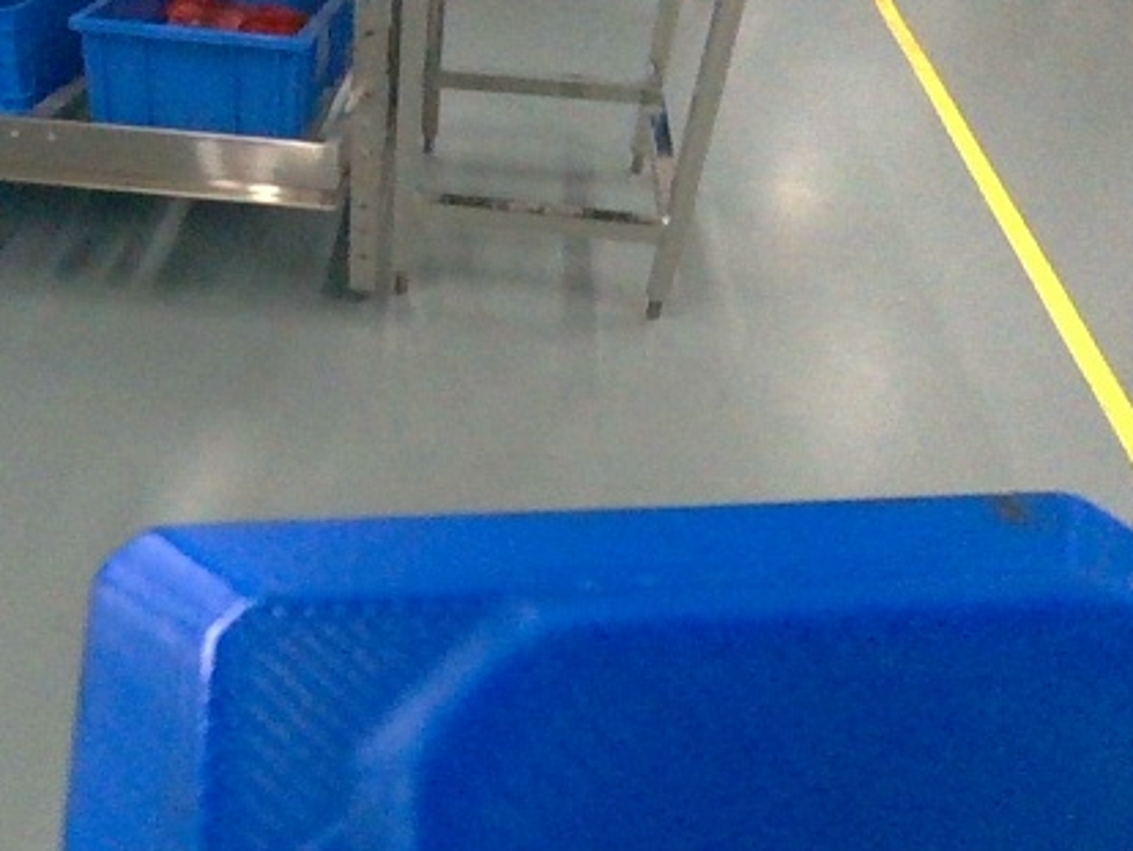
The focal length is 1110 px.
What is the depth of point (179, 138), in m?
1.686
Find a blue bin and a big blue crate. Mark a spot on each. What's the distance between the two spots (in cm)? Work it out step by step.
Blue bin: at (819, 800), depth ≈ 6.1 cm
Big blue crate: at (212, 80), depth ≈ 165.5 cm
Difference across the image ≈ 68.8 cm
Depth difference = 165.5 − 6.1 = 159.4 cm
Total distance = √(difference across the image² + depth difference²) = √(68.8² + 159.4²) = 173.6 cm
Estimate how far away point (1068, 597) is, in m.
0.068
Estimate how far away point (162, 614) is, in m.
0.076
